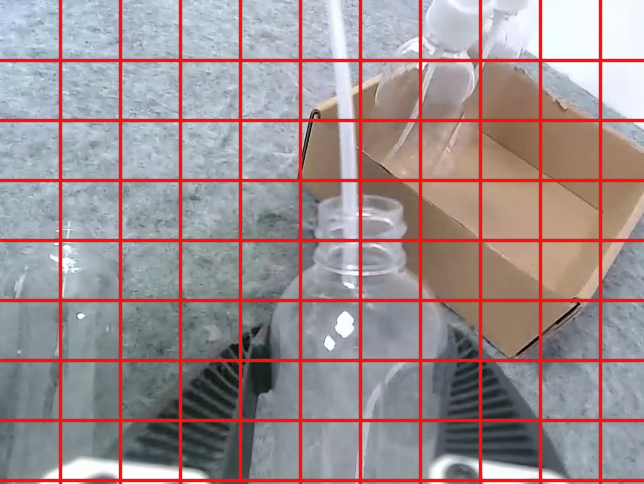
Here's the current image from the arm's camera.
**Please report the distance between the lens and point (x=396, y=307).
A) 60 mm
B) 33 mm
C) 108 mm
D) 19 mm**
C)

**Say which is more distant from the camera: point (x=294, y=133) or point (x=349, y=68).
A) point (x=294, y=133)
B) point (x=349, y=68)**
B)

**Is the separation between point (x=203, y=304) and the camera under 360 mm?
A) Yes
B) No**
A)

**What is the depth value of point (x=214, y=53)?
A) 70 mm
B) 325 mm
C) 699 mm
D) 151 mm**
B)

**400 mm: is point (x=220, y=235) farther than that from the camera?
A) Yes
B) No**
B)

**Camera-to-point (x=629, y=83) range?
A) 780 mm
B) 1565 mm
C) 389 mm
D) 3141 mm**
C)

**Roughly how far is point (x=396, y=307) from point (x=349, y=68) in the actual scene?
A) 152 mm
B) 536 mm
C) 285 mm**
C)

